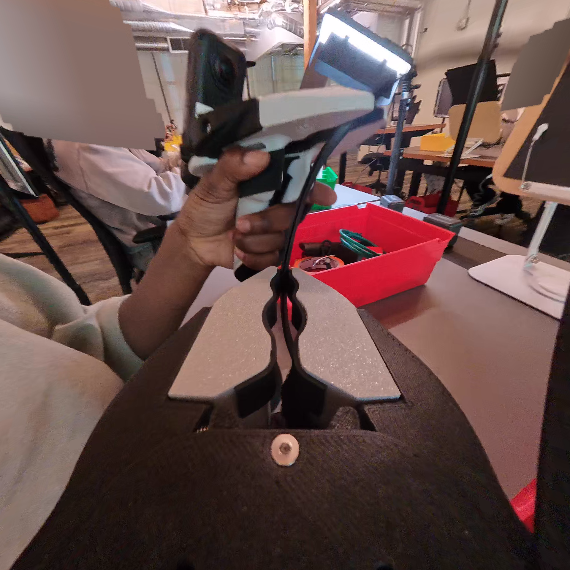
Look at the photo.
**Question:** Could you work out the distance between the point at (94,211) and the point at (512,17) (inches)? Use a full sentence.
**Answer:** The Euclidean distance from the point at (94,211) to the point at (512,17) measures 221.4 in.

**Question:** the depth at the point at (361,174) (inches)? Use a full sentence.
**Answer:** The point at (361,174) sits 164.3 in from the camera.

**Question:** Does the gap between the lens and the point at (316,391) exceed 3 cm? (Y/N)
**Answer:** Y.

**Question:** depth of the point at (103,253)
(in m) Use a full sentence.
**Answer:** From the lens, the point at (103,253) is about 2.421 m away.

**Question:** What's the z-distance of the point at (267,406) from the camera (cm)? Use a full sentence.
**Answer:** From the lens, the point at (267,406) is about 26.2 cm away.

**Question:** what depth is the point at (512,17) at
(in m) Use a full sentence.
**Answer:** The point at (512,17) is at a depth of 3.264 m.

